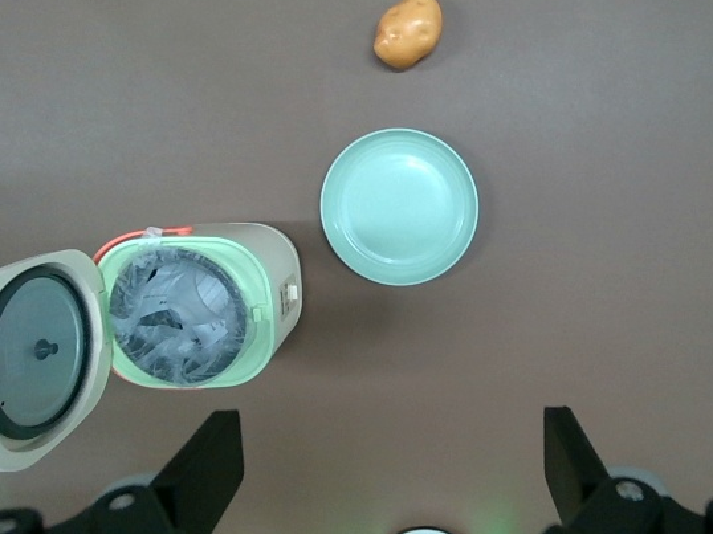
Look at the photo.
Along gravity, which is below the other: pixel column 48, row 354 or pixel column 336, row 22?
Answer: Pixel column 336, row 22.
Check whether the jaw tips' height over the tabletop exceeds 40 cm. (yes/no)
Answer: Yes.
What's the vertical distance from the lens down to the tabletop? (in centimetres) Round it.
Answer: 66 cm.
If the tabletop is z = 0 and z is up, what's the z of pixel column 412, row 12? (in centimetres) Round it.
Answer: 5 cm.
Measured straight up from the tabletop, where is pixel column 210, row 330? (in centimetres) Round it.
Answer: 18 cm.
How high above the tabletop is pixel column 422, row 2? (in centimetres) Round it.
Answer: 4 cm.
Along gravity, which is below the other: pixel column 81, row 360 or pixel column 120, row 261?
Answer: Pixel column 120, row 261.
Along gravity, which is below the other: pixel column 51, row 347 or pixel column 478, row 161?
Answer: Pixel column 478, row 161.
